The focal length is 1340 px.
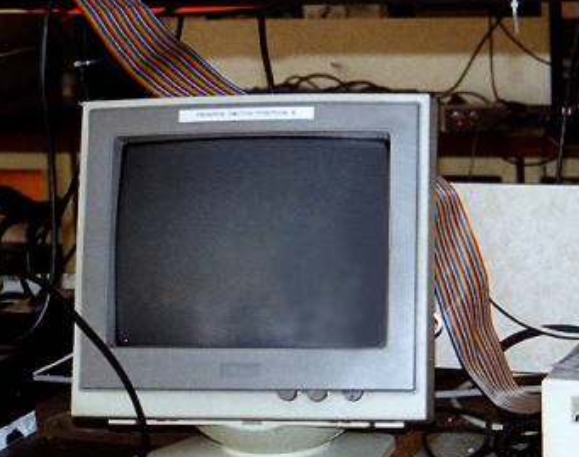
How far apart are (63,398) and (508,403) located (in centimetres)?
57

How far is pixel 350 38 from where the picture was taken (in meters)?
3.47

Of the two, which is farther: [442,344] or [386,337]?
[442,344]

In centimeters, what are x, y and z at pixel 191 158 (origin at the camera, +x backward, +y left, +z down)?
(-141, 10, -7)

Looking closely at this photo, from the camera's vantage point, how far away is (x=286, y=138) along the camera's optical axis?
1383 millimetres

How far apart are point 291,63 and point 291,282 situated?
2.26 meters

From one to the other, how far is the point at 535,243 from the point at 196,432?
0.48 meters

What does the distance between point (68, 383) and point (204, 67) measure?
0.42 meters

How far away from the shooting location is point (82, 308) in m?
1.42

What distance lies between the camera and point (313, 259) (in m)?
1.37

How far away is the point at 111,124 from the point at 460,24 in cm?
212

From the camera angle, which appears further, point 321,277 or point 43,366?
point 43,366

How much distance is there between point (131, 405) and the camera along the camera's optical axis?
1396 mm

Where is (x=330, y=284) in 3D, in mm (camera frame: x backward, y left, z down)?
(-1357, -41, 56)

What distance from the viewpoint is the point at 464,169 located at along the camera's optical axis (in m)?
3.34

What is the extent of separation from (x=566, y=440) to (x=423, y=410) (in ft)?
0.72

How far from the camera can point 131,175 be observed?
56.3 inches

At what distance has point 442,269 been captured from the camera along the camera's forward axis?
1.44 metres

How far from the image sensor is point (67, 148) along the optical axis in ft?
12.3

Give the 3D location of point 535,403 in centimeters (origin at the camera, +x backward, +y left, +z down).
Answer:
(-146, -27, 19)
